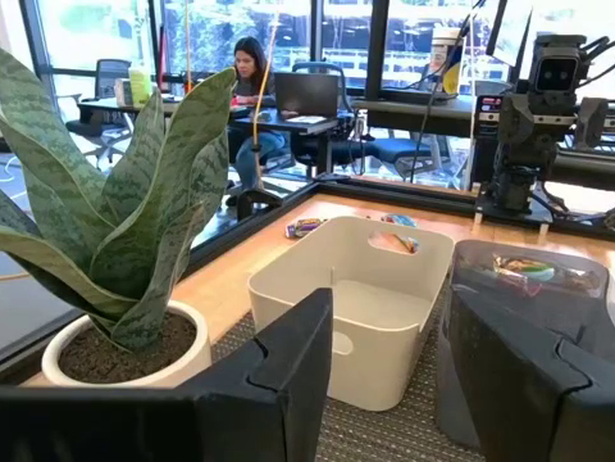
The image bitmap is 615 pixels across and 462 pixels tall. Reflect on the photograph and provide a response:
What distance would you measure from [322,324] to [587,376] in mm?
48

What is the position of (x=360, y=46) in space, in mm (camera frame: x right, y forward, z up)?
(395, 3029, 1351)

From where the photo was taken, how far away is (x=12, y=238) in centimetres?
17.1

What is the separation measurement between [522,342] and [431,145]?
2.479m

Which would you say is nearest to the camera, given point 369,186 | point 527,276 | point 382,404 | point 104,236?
point 104,236

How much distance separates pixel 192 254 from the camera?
53.2 cm

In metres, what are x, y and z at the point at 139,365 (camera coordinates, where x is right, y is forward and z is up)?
(-0.101, 0.257, -0.081)

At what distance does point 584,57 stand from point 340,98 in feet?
5.850

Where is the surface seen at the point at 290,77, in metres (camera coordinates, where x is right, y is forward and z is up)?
(-0.087, 2.214, 0.810)

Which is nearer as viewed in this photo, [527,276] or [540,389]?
[540,389]

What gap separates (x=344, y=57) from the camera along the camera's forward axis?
309.4 cm

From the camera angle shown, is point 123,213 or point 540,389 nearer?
point 540,389

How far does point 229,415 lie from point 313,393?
40 mm

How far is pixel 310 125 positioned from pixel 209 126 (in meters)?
1.896

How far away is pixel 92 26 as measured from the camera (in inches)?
135.04

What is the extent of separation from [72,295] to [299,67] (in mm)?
2418

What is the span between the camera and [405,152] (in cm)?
247.8

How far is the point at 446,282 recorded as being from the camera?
1.370 feet

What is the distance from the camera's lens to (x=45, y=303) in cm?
177.7

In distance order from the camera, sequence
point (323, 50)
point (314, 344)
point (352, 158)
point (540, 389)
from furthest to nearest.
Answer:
point (323, 50)
point (352, 158)
point (314, 344)
point (540, 389)

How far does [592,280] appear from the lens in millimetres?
378

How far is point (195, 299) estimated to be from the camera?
1.523 ft
